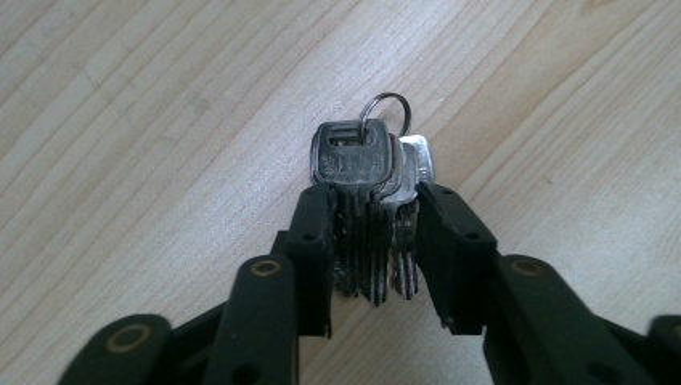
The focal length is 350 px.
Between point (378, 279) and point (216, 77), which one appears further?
point (216, 77)

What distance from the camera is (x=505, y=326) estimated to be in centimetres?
6.6

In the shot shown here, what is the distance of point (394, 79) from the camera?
0.376 ft

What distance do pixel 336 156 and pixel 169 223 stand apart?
0.062 meters

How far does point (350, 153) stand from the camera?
0.302 ft

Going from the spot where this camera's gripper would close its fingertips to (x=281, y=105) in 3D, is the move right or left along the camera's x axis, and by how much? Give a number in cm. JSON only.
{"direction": "left", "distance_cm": 2.9}

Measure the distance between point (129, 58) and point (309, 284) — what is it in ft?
0.328

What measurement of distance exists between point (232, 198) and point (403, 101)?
6.4cm

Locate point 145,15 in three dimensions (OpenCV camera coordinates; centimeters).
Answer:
(-6.6, -6.0, 11.6)

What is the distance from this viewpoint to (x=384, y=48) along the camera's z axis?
0.115 meters

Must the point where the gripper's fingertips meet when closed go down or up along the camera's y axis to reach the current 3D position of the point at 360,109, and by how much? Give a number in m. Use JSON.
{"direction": "up", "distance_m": 0.035}

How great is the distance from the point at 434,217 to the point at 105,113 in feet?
0.363

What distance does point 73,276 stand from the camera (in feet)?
0.372

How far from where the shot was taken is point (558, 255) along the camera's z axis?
112mm

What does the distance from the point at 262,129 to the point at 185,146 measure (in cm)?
2.6

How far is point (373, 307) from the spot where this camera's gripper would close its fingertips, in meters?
0.029

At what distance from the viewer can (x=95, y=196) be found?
114 millimetres

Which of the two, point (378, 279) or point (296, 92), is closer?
point (378, 279)

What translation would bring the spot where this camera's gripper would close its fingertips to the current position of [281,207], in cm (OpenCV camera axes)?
(-2.9, -0.3, 0.0)

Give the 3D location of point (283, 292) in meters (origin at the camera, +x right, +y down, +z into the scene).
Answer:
(-0.010, 0.018, 0.062)

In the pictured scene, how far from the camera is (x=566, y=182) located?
11.3cm

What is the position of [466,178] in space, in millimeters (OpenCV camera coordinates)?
(41, -5, 113)

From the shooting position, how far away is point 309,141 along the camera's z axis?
11.4 centimetres

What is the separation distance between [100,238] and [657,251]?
0.596ft

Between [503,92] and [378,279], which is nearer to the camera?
[378,279]
